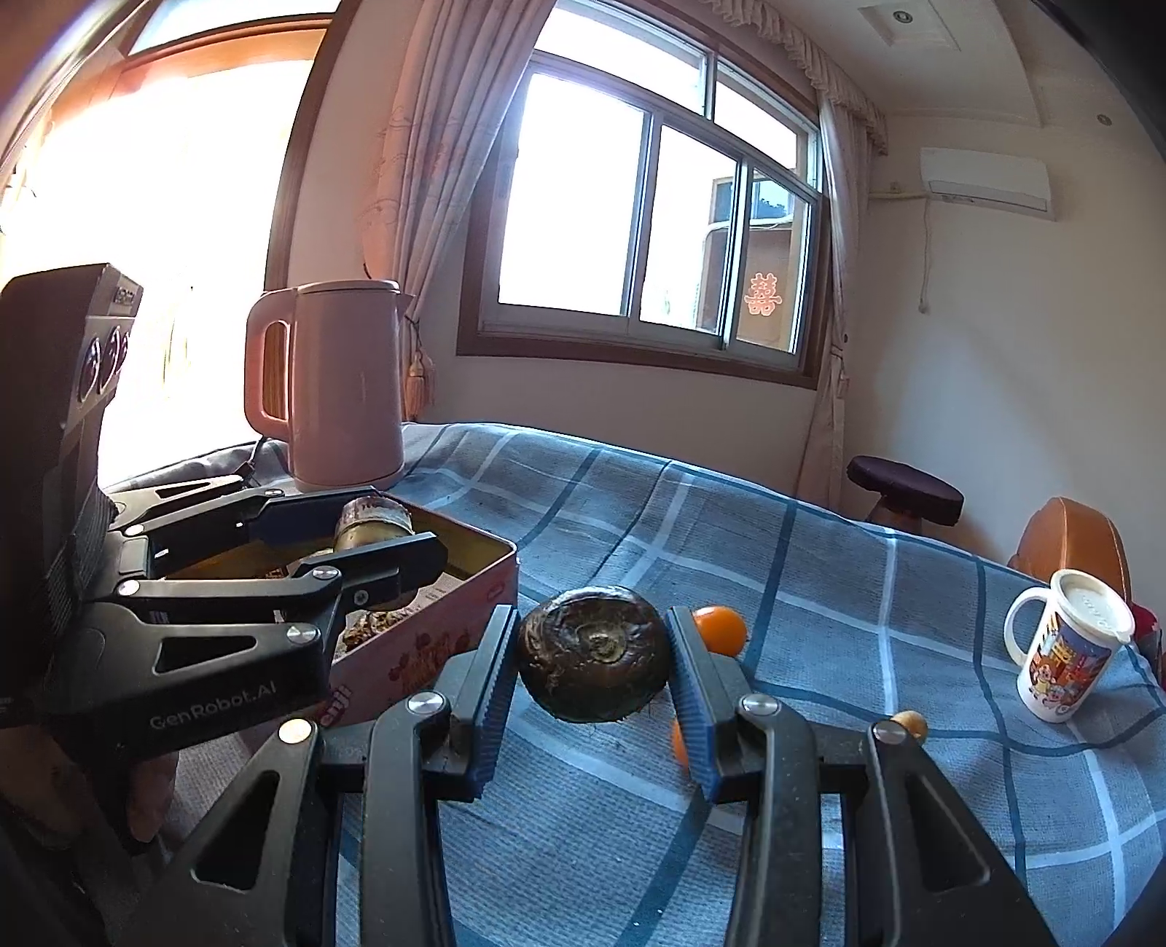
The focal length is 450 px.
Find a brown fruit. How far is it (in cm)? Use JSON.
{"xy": [592, 649], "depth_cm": 9.9}
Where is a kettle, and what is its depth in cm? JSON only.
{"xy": [321, 360], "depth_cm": 38.1}
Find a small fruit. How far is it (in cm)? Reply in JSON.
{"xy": [722, 629], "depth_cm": 25.7}
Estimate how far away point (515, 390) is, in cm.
128.0
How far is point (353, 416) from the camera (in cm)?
41.4
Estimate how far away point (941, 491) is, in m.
1.518
